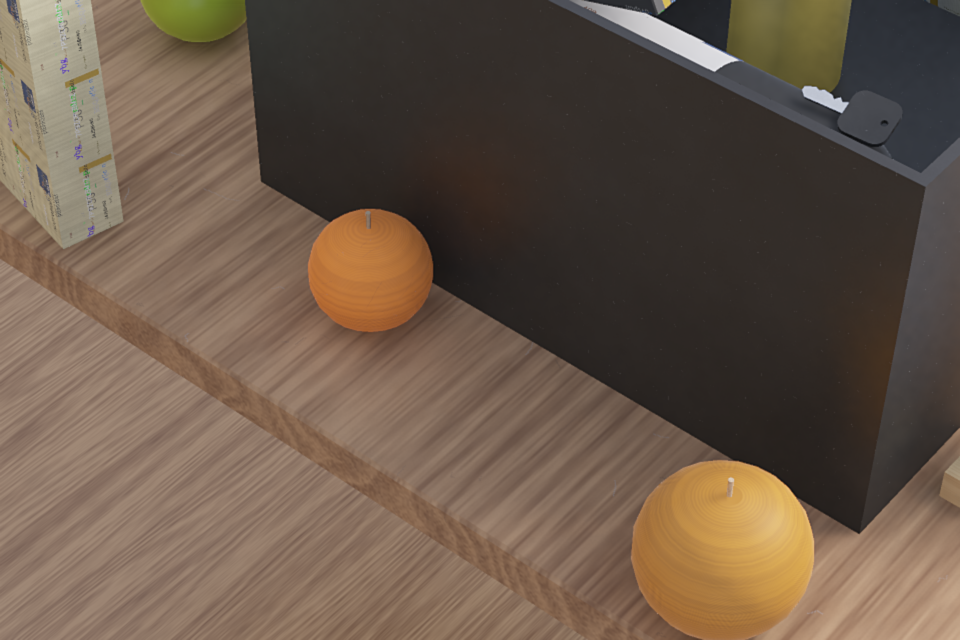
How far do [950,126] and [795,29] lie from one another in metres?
0.110

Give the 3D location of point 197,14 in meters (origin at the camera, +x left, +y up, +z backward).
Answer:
(0.166, 0.180, -1.287)

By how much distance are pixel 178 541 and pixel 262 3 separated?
873 mm

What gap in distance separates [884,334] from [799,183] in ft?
0.257

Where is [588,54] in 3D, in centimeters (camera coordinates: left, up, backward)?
(-4.9, 12.0, -99.1)

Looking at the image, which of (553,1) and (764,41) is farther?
(764,41)

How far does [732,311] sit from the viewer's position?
102.3 cm

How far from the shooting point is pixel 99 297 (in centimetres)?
117.6

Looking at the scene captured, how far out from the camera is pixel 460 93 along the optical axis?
1.069 metres

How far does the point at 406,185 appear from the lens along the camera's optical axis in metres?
1.142

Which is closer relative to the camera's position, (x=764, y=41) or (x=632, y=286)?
(x=632, y=286)

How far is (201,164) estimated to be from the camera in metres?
1.246

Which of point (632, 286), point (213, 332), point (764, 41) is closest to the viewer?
point (632, 286)

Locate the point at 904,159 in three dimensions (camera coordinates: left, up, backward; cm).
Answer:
(-24.1, 9.1, -124.6)

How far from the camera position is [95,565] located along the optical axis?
6.235 ft

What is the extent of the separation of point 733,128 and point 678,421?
0.645ft

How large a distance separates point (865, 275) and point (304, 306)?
0.337 m

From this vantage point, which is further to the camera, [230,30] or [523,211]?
[230,30]

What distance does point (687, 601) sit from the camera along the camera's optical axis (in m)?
0.963

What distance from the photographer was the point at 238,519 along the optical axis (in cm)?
193.8

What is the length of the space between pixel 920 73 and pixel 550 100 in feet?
1.186

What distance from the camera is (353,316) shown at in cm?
111.8

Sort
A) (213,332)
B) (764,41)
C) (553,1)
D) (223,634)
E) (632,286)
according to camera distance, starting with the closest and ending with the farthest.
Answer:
(553,1) < (632,286) < (213,332) < (764,41) < (223,634)
